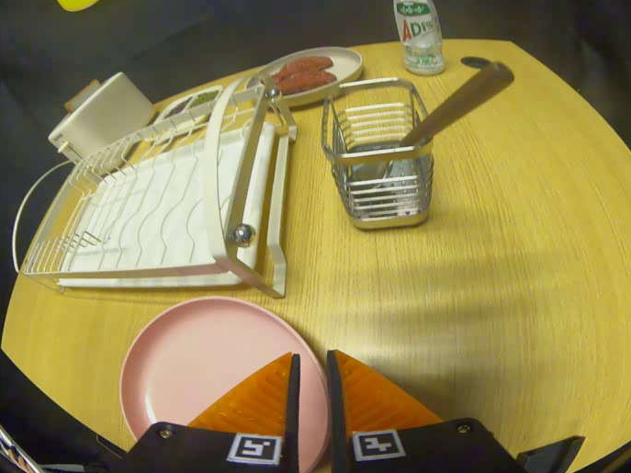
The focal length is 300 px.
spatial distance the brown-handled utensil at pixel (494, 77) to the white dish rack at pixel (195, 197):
14 inches.
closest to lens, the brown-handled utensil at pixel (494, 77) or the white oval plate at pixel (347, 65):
The brown-handled utensil.
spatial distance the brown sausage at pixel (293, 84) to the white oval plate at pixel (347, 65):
4 inches.
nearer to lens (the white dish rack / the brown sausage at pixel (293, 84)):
The white dish rack.
